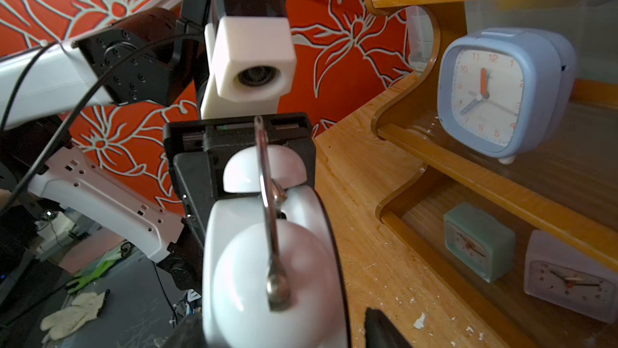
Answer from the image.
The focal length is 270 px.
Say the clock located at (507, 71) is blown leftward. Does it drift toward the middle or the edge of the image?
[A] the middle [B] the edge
A
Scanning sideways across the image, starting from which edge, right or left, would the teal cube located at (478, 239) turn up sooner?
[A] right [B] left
A
